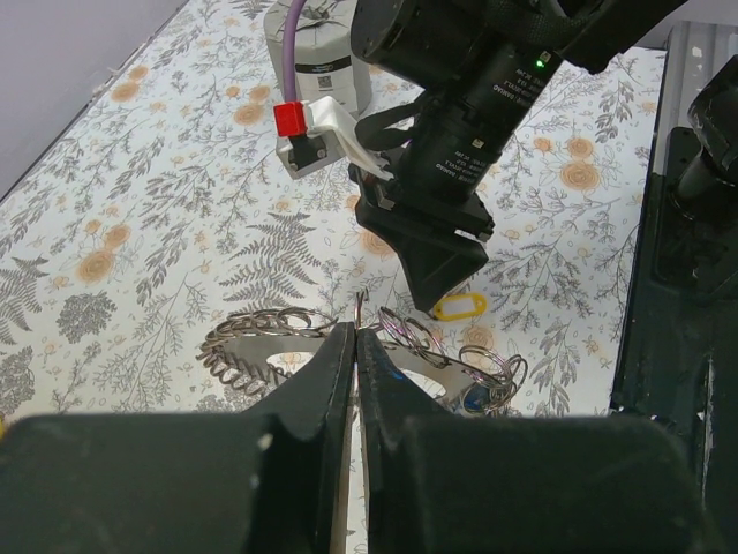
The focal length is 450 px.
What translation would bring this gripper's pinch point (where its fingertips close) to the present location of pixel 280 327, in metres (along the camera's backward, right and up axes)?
(-0.014, -0.027, 0.001)

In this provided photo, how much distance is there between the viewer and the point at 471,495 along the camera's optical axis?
30 millimetres

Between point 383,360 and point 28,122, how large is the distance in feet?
2.286

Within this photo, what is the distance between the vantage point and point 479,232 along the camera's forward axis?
1.030 feet

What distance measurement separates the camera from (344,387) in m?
0.093

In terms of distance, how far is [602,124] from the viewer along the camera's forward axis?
0.510 metres

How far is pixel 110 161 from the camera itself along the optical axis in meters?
0.569

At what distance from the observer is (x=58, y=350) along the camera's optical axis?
17.53 inches

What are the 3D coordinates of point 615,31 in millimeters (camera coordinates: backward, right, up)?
(-216, 123, 120)

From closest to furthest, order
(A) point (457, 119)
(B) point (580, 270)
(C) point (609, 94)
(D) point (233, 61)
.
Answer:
(A) point (457, 119) < (B) point (580, 270) < (C) point (609, 94) < (D) point (233, 61)

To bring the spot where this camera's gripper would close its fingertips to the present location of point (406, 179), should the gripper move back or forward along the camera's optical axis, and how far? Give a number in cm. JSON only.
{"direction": "forward", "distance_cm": 14.1}

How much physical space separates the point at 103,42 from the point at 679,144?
768mm

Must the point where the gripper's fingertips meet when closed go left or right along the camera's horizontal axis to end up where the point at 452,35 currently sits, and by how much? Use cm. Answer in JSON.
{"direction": "right", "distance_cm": 4.9}

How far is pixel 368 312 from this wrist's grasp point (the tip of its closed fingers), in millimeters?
279

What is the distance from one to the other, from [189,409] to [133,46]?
60.4 cm

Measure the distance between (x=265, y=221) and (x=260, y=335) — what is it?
0.347 m

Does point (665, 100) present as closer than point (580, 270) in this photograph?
No

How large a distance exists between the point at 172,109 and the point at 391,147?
1.417ft

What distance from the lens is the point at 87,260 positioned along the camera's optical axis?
496 millimetres

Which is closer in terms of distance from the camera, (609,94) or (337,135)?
(337,135)

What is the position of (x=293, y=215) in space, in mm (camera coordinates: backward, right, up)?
(-495, -73, 72)

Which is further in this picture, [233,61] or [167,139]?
[233,61]

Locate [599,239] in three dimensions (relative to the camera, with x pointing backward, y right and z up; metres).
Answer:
(-0.439, 0.234, 0.041)

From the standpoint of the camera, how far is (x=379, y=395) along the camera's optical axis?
8.7 centimetres

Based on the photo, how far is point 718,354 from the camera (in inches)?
14.72

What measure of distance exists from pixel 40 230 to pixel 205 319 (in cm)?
25.7

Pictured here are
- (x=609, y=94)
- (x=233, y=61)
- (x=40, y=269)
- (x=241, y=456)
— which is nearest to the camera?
(x=241, y=456)
